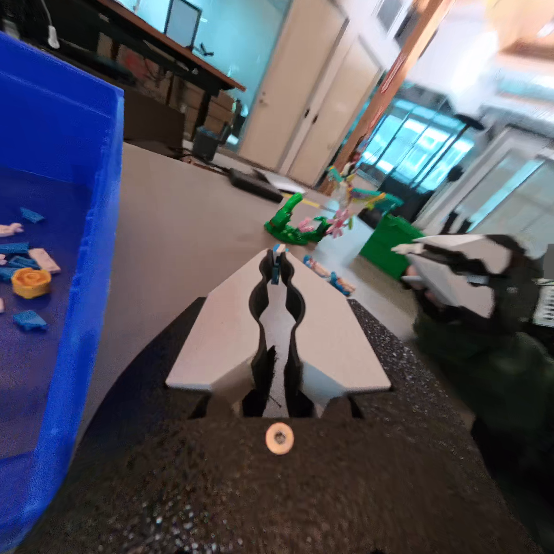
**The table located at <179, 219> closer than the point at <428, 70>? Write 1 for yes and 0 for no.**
1

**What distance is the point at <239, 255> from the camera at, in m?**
0.301

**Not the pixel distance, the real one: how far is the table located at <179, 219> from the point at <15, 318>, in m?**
0.194

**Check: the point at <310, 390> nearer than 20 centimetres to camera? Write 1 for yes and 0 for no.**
1

